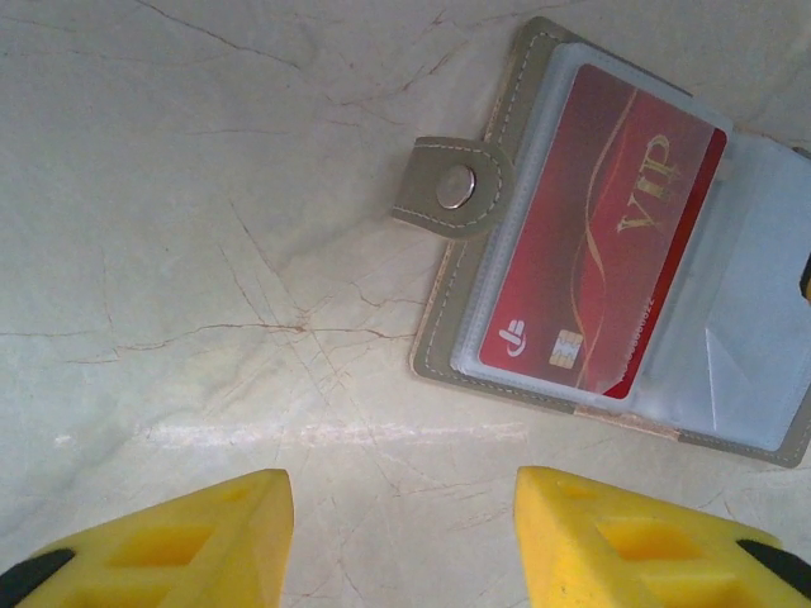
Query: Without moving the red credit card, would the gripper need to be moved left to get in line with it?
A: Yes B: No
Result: B
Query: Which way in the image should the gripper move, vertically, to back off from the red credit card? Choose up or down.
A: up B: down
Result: B
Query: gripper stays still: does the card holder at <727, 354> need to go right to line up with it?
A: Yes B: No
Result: B
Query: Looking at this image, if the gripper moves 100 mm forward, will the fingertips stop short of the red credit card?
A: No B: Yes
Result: A
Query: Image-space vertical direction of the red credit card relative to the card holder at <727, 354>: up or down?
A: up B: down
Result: A
